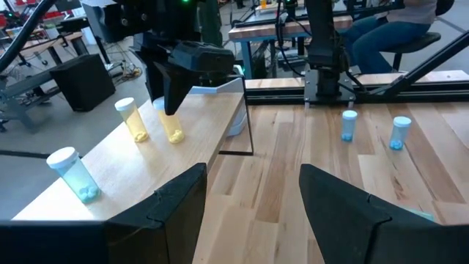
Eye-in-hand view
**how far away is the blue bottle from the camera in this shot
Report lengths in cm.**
24.2

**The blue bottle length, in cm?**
6.5

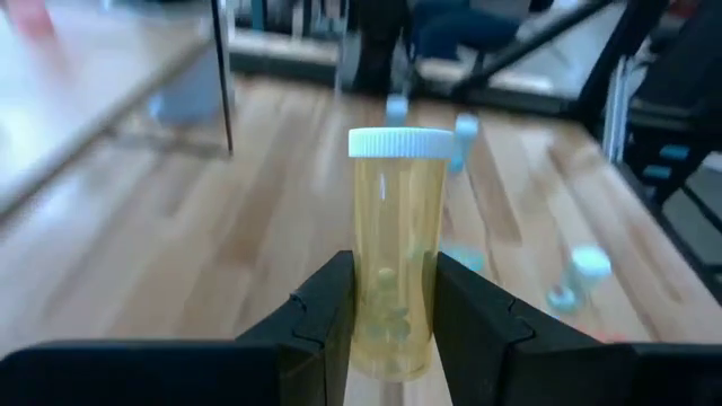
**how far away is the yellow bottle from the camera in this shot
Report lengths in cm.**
9.2

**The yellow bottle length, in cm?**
6.6

